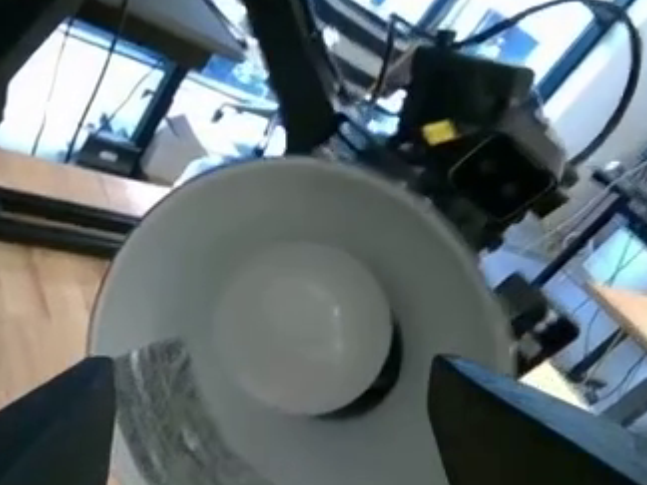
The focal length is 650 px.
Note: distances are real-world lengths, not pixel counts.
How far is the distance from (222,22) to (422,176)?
0.847 meters

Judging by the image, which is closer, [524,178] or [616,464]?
[616,464]

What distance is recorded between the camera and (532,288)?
0.357 meters

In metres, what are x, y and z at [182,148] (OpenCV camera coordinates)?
(-0.611, -0.402, 2.747)

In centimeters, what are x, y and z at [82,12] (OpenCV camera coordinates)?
(-33.7, -32.1, 87.7)

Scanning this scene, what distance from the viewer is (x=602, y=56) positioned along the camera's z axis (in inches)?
161.96

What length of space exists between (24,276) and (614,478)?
25.53 inches

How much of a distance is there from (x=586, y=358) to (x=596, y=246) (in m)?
0.660

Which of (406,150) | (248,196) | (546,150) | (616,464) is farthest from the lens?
(406,150)

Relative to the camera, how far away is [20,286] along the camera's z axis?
0.609 m

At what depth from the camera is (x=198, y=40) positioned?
1.010 m

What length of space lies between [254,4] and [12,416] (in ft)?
1.301

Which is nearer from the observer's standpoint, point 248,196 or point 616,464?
point 616,464

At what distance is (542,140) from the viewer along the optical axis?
36.5 cm

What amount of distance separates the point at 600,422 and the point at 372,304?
0.494ft

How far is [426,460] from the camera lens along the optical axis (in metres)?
0.207

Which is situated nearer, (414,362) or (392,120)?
(414,362)

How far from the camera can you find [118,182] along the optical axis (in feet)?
2.859

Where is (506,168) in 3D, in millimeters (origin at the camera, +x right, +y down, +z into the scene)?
(94, -39, 367)

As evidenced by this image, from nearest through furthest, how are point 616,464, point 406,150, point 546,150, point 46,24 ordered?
point 616,464, point 546,150, point 406,150, point 46,24

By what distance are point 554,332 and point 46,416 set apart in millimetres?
334

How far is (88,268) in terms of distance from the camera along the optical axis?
0.701 meters

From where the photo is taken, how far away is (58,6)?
1.544ft
